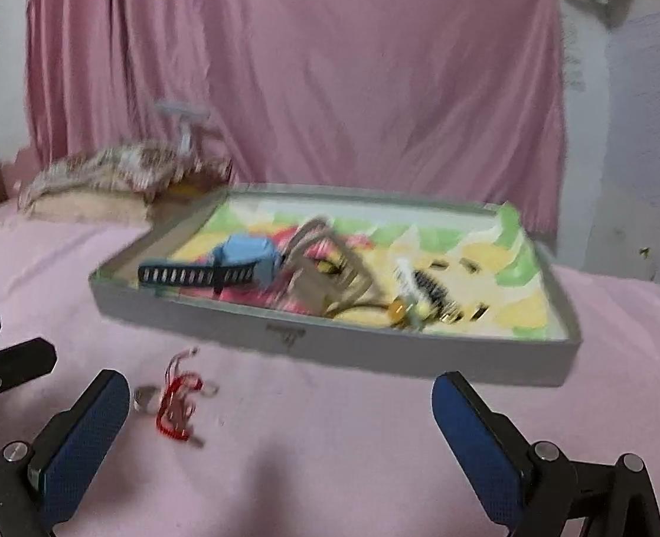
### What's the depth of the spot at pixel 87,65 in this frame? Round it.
roughly 119 centimetres

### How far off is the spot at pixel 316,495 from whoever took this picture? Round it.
roughly 14 centimetres

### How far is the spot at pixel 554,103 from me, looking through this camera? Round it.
roughly 97 centimetres

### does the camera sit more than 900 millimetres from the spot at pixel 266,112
yep

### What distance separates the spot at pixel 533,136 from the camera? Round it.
roughly 103 centimetres

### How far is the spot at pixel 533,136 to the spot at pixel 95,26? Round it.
roughly 179 centimetres

